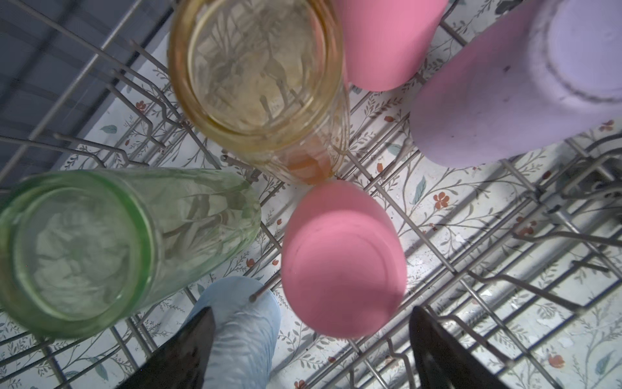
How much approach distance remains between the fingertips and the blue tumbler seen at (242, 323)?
0.044 m.

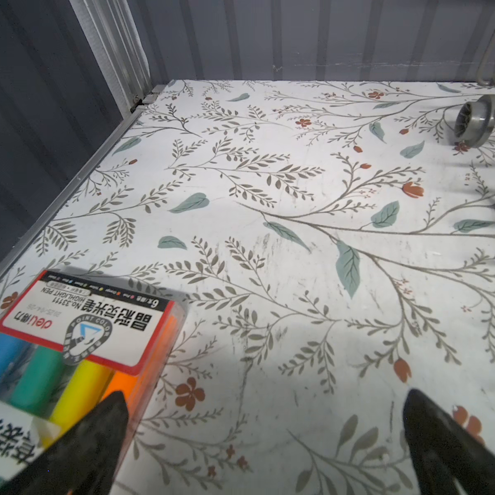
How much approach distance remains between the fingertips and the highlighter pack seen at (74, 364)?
0.038 m.

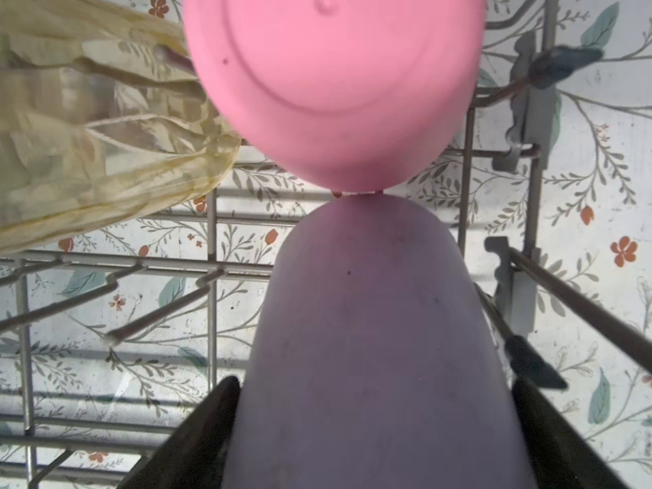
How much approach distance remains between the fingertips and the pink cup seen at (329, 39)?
0.008 m.

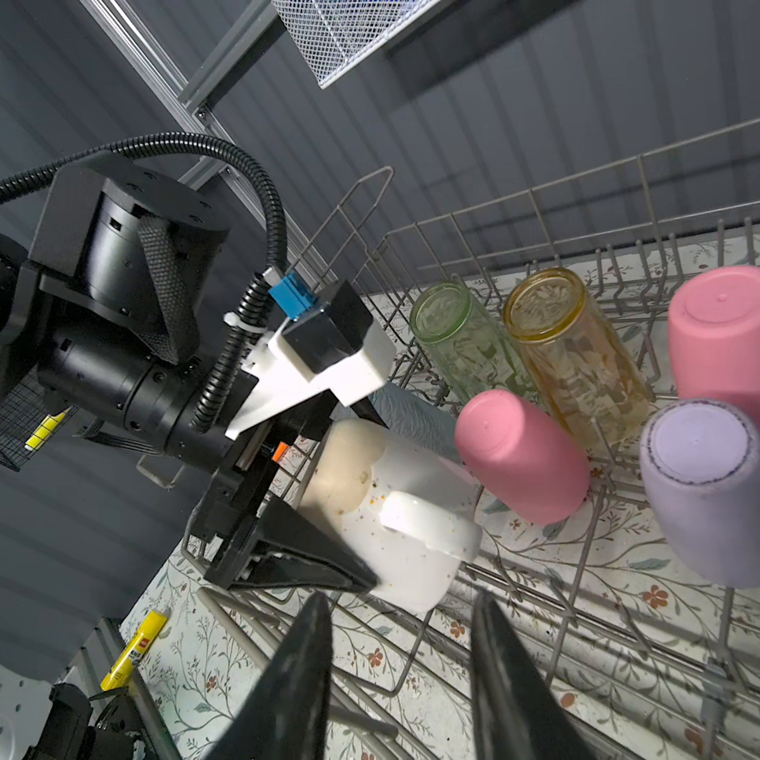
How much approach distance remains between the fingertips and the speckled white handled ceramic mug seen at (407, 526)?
0.091 m.

